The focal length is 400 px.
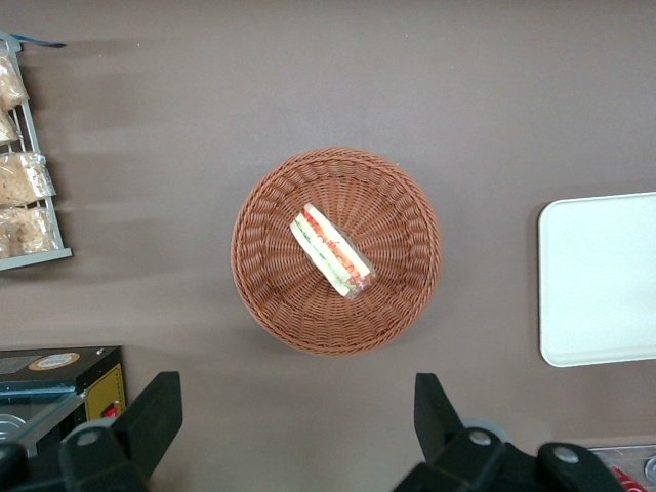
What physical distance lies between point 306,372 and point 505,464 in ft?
1.842

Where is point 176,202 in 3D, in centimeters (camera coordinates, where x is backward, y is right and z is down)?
(-59.8, -23.2, -7.4)

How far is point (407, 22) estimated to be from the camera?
56.8 centimetres

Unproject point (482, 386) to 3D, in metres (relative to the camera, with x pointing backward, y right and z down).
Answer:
(-0.642, 0.246, 0.220)

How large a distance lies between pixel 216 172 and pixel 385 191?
0.828ft

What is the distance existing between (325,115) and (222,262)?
270 mm

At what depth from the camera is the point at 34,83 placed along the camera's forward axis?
1.880 ft

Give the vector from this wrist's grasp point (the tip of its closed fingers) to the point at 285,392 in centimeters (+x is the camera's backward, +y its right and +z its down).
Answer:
(-47.6, -6.1, 17.4)

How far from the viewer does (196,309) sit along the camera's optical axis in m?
0.620

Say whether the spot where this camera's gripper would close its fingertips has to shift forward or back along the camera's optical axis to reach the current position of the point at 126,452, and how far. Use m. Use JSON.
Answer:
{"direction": "back", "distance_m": 0.052}

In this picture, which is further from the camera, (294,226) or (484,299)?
(484,299)

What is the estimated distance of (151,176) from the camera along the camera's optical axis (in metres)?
0.593

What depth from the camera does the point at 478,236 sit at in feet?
2.004

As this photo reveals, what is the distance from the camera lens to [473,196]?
0.602 metres

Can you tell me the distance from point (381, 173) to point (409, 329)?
0.250m

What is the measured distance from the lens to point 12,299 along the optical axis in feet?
2.014

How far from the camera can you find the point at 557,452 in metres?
0.096

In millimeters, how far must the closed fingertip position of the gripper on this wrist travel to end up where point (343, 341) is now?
430

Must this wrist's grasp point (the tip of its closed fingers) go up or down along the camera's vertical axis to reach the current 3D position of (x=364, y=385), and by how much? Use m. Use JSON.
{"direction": "down", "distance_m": 0.164}

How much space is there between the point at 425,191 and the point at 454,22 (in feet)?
0.801

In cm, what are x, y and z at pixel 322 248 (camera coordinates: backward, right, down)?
(-52.2, -1.1, -0.4)

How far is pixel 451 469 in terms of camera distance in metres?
0.089

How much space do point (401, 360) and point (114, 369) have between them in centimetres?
44.1

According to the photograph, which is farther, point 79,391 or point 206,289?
point 206,289

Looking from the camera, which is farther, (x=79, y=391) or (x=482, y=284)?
(x=482, y=284)
